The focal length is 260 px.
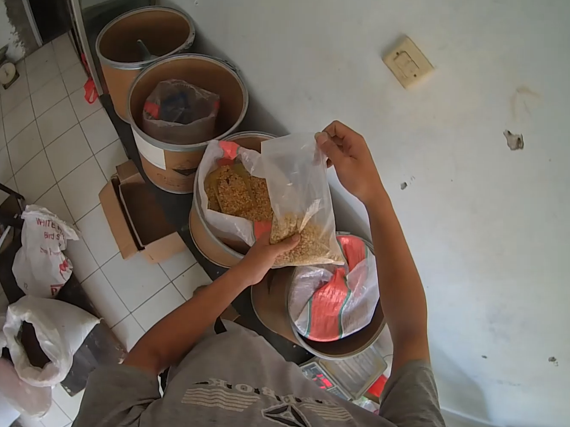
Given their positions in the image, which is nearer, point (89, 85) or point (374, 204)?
point (374, 204)

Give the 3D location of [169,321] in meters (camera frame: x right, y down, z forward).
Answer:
(-0.189, 0.177, 0.374)

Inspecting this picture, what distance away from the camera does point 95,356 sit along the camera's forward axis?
0.916 metres

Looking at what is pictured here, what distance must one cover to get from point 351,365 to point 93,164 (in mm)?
1755

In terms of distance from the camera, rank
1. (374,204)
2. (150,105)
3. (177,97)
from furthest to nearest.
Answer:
(177,97)
(150,105)
(374,204)

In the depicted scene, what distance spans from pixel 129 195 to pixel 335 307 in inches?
40.84

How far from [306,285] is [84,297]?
1138 mm

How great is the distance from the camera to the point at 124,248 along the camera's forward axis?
1132 millimetres

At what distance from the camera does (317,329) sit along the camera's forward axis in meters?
0.653

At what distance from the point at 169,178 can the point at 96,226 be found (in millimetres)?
686

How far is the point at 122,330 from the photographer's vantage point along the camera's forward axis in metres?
1.112

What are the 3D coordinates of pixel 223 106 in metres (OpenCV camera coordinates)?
(-0.235, -0.418, 0.941)

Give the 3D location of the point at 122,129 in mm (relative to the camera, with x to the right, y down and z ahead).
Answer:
(-706, -375, 950)

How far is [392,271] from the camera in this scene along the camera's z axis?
36.0 centimetres

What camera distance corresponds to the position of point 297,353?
1.024 meters

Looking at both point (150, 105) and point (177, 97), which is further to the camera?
point (177, 97)

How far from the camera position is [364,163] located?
1.112ft

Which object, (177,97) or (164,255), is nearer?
(177,97)

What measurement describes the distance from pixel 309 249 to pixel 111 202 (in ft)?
3.677

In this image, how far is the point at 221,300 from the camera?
42.6 cm

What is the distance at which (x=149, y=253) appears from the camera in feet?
3.891

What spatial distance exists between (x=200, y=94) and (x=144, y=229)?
65.9cm

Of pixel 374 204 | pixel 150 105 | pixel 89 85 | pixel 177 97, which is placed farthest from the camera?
pixel 89 85
